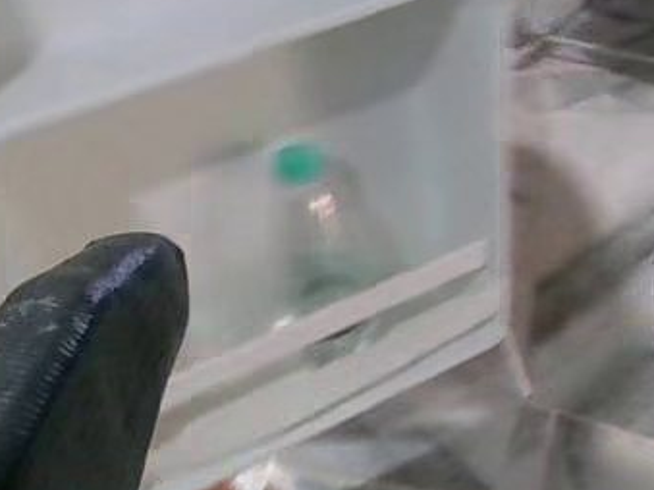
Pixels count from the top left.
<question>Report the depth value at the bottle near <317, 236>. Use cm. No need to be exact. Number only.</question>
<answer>62</answer>
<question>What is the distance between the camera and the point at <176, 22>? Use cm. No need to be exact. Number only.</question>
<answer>46</answer>
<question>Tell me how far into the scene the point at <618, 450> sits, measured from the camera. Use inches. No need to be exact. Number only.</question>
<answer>36</answer>
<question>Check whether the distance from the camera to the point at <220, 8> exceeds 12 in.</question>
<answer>Yep</answer>
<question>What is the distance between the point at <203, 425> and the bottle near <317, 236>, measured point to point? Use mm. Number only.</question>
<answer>166</answer>
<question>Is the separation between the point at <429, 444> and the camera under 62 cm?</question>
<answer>Nope</answer>
